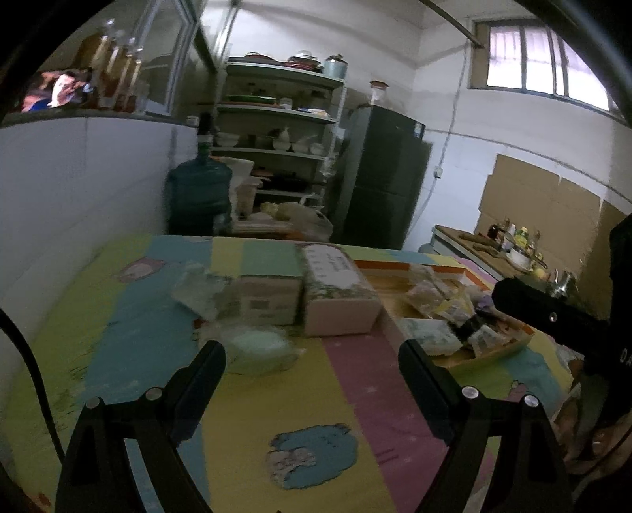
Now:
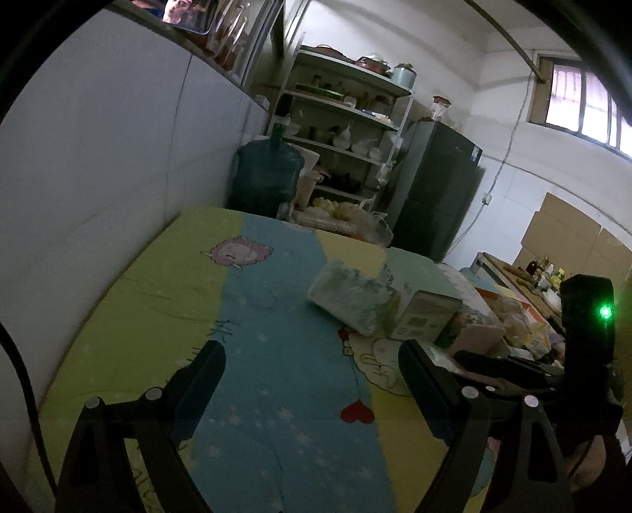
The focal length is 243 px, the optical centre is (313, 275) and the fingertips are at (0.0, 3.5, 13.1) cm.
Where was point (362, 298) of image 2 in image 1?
[205, 290]
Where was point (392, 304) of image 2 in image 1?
[230, 291]
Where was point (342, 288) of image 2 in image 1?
[192, 284]
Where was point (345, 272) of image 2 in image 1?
[194, 271]
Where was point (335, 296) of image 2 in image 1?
[188, 292]
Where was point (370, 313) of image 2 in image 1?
[211, 303]
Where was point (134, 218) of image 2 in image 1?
[64, 258]
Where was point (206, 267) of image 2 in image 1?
[113, 286]
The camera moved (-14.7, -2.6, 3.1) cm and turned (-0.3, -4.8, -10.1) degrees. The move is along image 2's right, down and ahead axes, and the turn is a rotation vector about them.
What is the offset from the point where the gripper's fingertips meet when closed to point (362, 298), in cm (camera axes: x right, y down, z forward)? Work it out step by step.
Same point in image 1: (205, 290)
Lens distortion: too large to triangulate
Depth by eye: about 22.8 cm
Right of the camera = (x - centre x) * depth / focal length = (362 - 313) * 22.8 / 243 = 4.6 cm
Down from the camera = (y - centre y) * depth / focal length = (298 - 275) * 22.8 / 243 = 2.2 cm
From the fingertips = (right, down, depth) - fingertips = (4.6, 2.2, 22.8) - (0.0, 3.5, 13.1) = (4.6, -1.3, 9.7) cm
Would the fingertips close on that exact spot? no
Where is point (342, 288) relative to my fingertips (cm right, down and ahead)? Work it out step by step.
Same point in image 1: (192, 284)
Lens distortion: too large to triangulate
Depth by eye: about 23.6 cm
Right of the camera = (x - centre x) * depth / focal length = (342 - 313) * 23.6 / 243 = 2.8 cm
Down from the camera = (y - centre y) * depth / focal length = (288 - 275) * 23.6 / 243 = 1.3 cm
From the fingertips = (right, down, depth) - fingertips = (2.8, 1.3, 23.6) - (0.0, 3.5, 13.1) = (2.8, -2.2, 10.5) cm
Would the fingertips close on that exact spot? no
